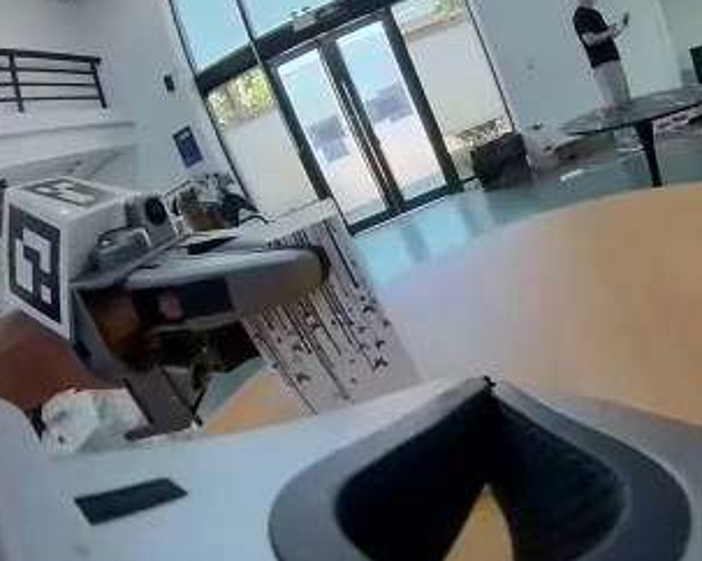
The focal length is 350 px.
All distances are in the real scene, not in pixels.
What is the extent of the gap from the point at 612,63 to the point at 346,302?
3.882 m

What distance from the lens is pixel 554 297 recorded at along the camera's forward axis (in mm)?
327

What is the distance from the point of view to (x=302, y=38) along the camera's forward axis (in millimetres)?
3497

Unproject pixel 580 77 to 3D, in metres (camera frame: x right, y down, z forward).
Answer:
(2.295, -2.164, 2.749)

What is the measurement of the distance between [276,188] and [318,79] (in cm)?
134.8

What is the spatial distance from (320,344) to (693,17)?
5211mm

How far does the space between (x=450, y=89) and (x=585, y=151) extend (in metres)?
1.660

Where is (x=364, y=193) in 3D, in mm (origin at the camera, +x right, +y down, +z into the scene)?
(132, -999, 4113)

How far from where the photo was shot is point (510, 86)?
303.2cm

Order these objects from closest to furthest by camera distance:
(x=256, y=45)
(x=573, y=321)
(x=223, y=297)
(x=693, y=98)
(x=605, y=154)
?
(x=223, y=297), (x=573, y=321), (x=693, y=98), (x=605, y=154), (x=256, y=45)

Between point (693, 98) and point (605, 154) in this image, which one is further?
point (605, 154)

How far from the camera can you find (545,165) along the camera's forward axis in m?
3.061

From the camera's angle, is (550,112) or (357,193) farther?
(357,193)

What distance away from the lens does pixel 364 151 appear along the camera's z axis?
3895 millimetres

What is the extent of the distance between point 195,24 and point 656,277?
5074mm

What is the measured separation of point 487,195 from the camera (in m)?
3.200

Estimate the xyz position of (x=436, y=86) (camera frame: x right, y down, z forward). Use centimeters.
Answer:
(81.2, -210.1, 340.6)

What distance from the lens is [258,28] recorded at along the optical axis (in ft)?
11.721

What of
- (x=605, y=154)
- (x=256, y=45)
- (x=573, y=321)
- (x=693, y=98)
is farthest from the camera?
(x=256, y=45)

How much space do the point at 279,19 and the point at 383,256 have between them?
9.512ft

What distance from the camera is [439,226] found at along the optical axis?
3.159 metres

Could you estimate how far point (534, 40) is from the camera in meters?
2.742
